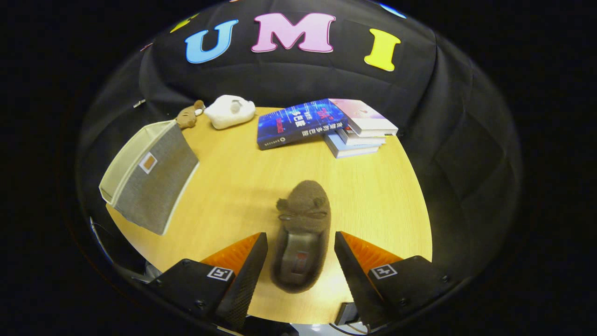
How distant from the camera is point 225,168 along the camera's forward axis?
38.0cm

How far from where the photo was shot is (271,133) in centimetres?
41.5

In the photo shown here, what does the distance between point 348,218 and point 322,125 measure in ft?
0.921

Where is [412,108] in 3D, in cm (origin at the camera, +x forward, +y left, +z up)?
(64.6, -64.3, 44.4)

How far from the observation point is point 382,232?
27.5 cm

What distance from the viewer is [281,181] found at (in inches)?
14.15

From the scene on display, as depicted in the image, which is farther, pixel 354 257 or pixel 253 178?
pixel 253 178

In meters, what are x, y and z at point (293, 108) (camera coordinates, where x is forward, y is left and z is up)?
(0.487, 0.031, 0.261)

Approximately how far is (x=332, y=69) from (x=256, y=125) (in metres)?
0.448

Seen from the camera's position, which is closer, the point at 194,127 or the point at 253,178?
the point at 253,178

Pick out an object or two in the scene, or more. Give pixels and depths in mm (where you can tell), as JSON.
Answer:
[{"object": "brown furry shoe", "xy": [301, 233], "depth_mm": 205}, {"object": "wooden table", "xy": [233, 186], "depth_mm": 341}, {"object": "small brown plush", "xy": [189, 115], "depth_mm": 509}, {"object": "grey fabric storage box", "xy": [151, 176]}, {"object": "white plush toy", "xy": [229, 111], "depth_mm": 447}]

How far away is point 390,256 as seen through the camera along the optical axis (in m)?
0.084

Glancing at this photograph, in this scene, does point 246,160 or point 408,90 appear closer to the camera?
point 246,160

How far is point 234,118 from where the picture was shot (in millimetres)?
477

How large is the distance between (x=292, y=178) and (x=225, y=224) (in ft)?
0.643

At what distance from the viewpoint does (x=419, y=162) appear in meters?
0.735

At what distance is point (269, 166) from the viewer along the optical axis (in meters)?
0.389

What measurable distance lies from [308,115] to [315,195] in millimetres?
296
